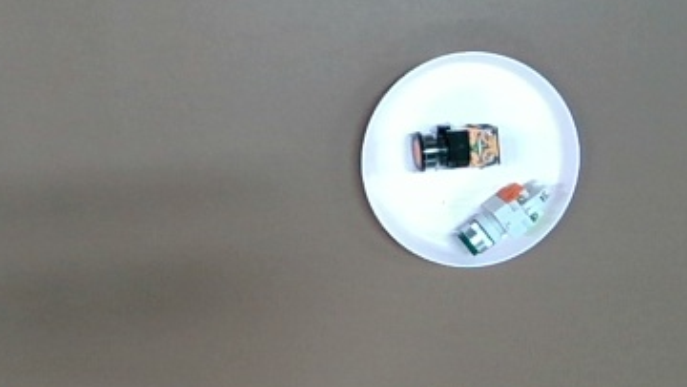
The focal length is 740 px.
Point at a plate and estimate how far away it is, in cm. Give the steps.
Position in the image: (457, 90)
Opposite edges: (361, 159), (579, 159)
Size in the image = 579 - 361 = 218 px
Actual size: about 18.6 cm
Distance = focal length * actual size / size in the image = 740 * 18.6 / 218 = 63.1 cm
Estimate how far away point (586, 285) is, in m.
0.654
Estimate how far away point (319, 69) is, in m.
0.639
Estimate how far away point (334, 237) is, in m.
0.654
